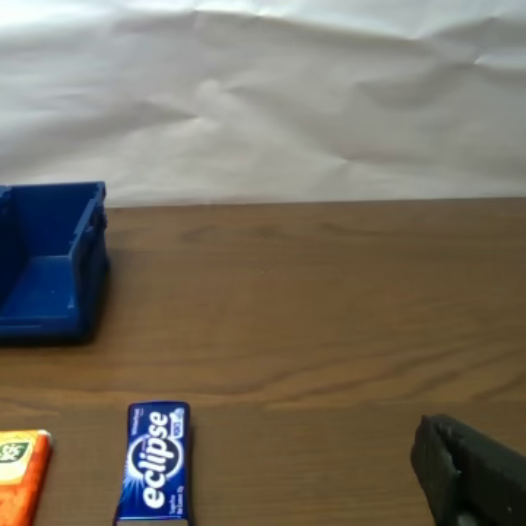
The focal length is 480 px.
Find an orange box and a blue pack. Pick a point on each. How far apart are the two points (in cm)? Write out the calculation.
Orange box: at (5, 484), depth: about 25.8 cm
Blue pack: at (155, 494), depth: about 24.4 cm
Difference in the image plane: about 8.3 cm
Depth difference = 25.8 - 24.4 = 1.4 cm
Straight-line distance = sqrt(difference in the image plane^2 + depth difference^2) = sqrt(8.3^2 + 1.4^2) = 8.4 cm
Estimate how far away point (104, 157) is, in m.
0.574
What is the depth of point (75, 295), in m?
0.348
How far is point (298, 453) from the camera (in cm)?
28.8
